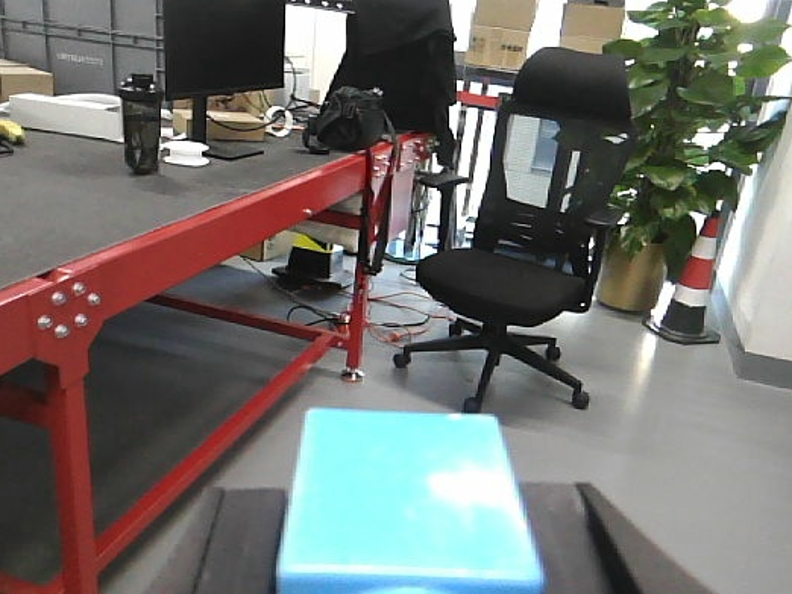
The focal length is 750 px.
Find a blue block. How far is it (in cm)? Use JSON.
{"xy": [411, 575], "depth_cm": 8.0}
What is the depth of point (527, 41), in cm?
311.1
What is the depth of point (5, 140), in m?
1.800
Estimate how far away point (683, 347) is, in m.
3.041
